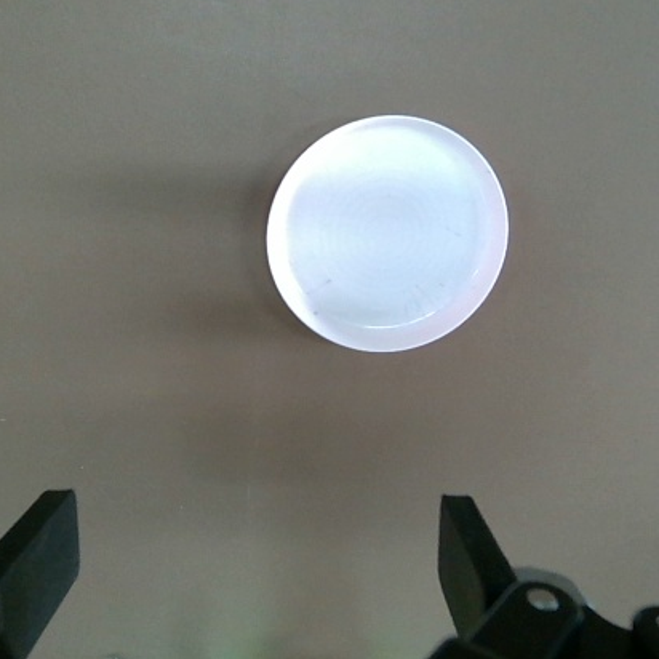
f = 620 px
Q: Please state the horizontal and vertical adjustment that aligns the gripper's axis with the pink plate at (387,234). (Unit: centimetres)
A: 7.8 cm right / 6.1 cm up
Q: How far is the pink plate at (387,234) beyond where the jaws currently end, along the gripper axis? (Unit: centimetres)
A: 32.3 cm
